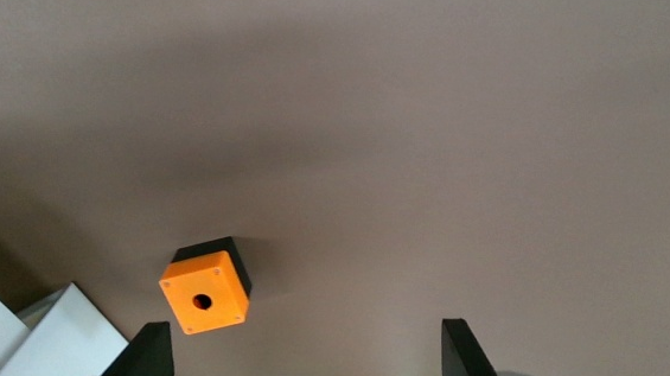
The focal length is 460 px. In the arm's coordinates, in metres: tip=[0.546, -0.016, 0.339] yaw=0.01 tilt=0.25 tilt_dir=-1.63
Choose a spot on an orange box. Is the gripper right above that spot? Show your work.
Orange box: at (205, 287)
Where the gripper would land: (329, 100)
Gap right in the picture ≈ -0.136 m
Gap up in the picture ≈ -0.192 m
Picture right, in the arm's axes = (cos(yaw), sin(yaw)) = (cos(0.01), sin(0.01)) = (1.000, 0.010)
Picture up, in the arm's axes = (-sin(yaw), cos(yaw)) = (-0.010, 1.000)
Move = gap right × picture right + gap up × picture up = -0.136 × (1.000, 0.010) + (-0.192) × (-0.010, 1.000) = (-0.134, -0.193) m
New position = tip + move = (0.546, -0.016) + (-0.134, -0.193) = (0.412, -0.209) m
Distance to move = √((-0.134)² + (-0.193)²) = 0.235 m
Lined up (within 0.02 m)? 0.235 ≥ 0.02, so no
